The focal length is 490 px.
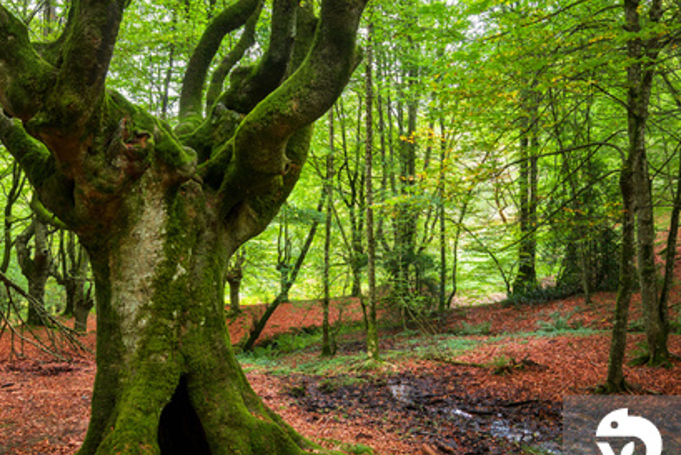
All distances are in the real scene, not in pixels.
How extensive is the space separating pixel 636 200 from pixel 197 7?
10.3m

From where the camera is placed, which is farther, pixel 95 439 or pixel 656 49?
pixel 656 49

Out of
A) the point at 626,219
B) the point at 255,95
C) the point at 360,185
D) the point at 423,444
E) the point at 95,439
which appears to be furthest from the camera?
the point at 360,185

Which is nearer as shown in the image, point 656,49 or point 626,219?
point 656,49

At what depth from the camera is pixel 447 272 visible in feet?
62.4

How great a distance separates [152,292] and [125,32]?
12011 millimetres

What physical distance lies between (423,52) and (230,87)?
501 inches

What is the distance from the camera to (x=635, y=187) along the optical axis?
8.59 meters

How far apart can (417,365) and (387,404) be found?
3013 millimetres

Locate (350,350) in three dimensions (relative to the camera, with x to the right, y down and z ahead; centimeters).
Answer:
(21, 345, 1421)

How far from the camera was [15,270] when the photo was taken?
25.7 metres

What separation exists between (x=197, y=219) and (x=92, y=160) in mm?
1036

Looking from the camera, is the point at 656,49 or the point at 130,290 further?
the point at 656,49

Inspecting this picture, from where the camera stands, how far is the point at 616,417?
7271 mm

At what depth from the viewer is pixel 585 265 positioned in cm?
1573

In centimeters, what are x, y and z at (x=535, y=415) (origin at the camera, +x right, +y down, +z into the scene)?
(275, 268, 751)

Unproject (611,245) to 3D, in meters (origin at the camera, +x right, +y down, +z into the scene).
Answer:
(8.16, 0.50, 15.77)

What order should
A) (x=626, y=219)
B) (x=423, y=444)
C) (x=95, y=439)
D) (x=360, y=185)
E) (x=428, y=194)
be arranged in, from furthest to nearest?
(x=360, y=185)
(x=428, y=194)
(x=626, y=219)
(x=423, y=444)
(x=95, y=439)

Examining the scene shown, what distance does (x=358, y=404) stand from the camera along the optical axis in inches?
331

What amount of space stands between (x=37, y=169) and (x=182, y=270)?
5.51ft

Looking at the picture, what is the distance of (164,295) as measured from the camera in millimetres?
4057

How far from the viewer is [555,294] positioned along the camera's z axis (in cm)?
1762

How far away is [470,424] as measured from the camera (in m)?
7.20
